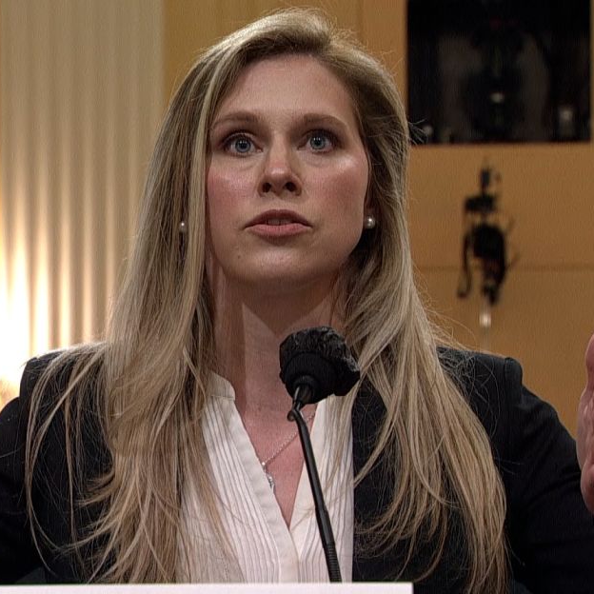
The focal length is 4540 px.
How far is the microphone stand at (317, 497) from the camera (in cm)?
320.9
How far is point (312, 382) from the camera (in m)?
3.274
